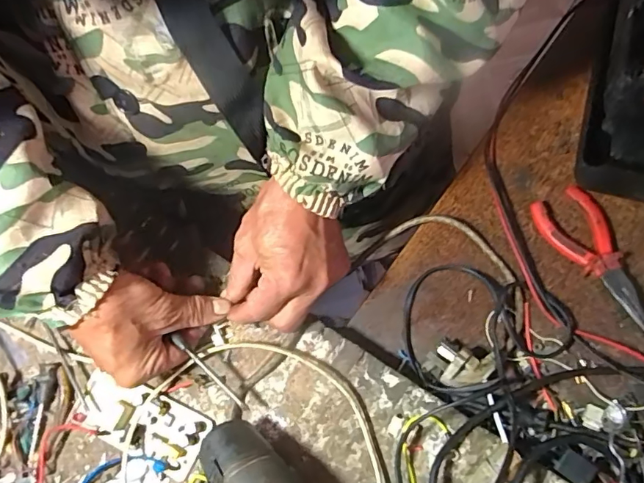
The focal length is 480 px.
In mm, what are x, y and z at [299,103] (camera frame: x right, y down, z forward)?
(-14, -94, 340)

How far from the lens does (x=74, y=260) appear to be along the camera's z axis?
0.31 metres

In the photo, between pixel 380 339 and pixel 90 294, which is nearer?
pixel 90 294

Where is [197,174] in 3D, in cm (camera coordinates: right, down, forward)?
(-11.2, -6.0, 45.3)

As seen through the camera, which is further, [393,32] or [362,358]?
[362,358]

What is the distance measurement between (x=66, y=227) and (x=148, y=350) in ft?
0.34

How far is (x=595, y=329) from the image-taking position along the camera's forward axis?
389 millimetres

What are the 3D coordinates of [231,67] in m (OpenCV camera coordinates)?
(-0.062, -0.121, 0.354)

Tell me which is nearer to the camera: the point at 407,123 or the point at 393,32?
the point at 393,32

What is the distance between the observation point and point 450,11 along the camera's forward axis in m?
0.32

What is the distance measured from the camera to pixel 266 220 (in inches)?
14.61

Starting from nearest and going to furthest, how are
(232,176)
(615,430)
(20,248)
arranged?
1. (20,248)
2. (615,430)
3. (232,176)

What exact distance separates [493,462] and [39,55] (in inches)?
17.60

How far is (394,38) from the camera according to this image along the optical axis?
323 millimetres

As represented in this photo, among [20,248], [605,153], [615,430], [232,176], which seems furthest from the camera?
[232,176]

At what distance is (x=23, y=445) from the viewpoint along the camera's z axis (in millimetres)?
400

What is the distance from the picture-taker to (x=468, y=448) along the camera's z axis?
0.35 metres

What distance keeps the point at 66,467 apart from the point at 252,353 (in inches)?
6.69

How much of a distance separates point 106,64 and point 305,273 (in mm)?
206

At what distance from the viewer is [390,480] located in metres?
0.35

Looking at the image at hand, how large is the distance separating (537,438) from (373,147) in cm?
26.5

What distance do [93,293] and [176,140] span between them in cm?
14.9

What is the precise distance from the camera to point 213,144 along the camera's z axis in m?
0.42
